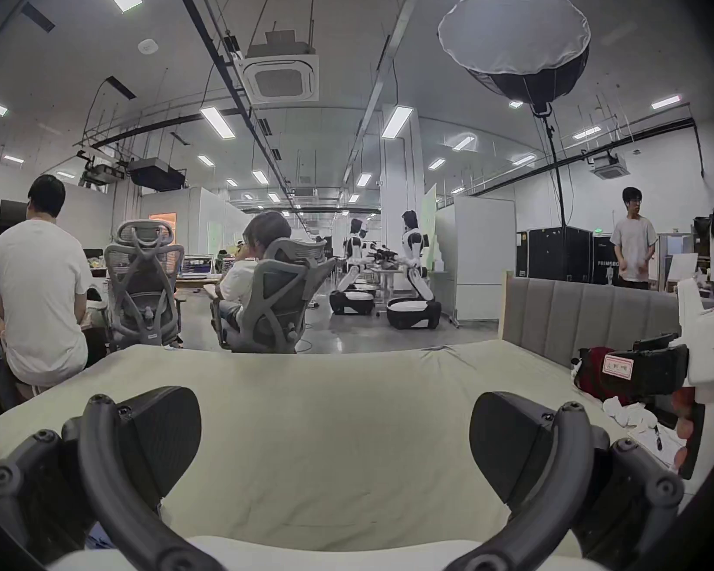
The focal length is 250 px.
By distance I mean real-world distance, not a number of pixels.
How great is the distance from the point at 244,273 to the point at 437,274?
3.248 m

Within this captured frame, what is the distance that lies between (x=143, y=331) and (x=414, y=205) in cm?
599.2

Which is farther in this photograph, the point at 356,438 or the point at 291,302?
the point at 291,302

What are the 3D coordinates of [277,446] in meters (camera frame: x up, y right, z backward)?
(-0.383, -0.178, -0.484)

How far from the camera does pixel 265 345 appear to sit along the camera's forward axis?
121.3 centimetres

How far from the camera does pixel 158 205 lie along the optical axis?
5.400 meters

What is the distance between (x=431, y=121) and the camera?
5.911m

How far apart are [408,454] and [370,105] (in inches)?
215.89

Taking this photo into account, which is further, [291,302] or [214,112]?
[214,112]

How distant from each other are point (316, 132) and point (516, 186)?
647.3cm

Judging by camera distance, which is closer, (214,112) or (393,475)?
(393,475)

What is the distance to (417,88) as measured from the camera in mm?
4451

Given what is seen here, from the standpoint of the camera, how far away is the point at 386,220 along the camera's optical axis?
6.051m

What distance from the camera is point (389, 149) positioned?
5756 mm

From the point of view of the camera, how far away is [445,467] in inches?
16.73

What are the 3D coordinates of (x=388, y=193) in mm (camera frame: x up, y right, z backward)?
(2315, 818, -5962)

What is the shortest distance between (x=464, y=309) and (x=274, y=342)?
8.972 ft

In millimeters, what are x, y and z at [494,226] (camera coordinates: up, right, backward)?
(800, 1931, -3063)

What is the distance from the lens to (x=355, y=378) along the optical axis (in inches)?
34.63

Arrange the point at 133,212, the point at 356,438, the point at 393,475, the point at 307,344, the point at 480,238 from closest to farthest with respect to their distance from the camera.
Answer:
1. the point at 393,475
2. the point at 356,438
3. the point at 307,344
4. the point at 480,238
5. the point at 133,212

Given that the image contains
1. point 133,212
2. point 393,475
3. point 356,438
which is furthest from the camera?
point 133,212

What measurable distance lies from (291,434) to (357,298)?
3.309 meters

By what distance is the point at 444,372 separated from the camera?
2.987 feet
